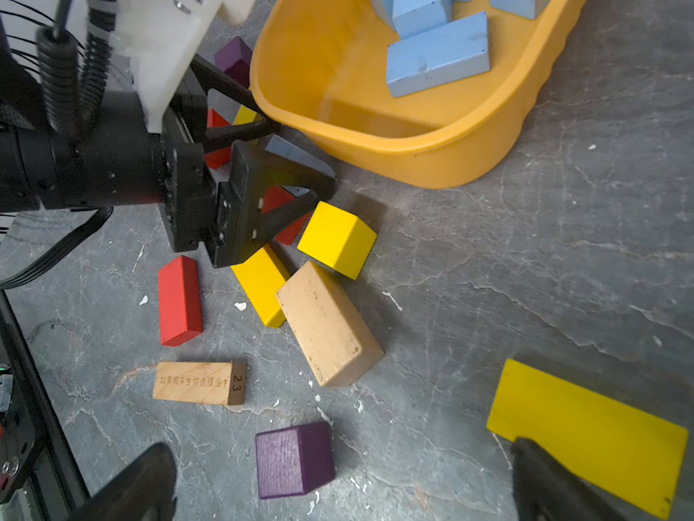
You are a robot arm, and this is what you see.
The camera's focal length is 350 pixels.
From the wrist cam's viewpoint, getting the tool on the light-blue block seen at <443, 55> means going up.
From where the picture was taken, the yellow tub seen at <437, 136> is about 138mm away.
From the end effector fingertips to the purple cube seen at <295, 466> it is 88mm.
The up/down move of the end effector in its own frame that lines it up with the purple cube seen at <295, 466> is 72mm down.
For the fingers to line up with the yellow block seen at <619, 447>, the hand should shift 102mm right.
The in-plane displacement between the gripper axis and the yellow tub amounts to 37mm right and 67mm up.
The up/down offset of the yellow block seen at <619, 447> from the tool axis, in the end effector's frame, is 27mm down.
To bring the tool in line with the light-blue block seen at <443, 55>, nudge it right.
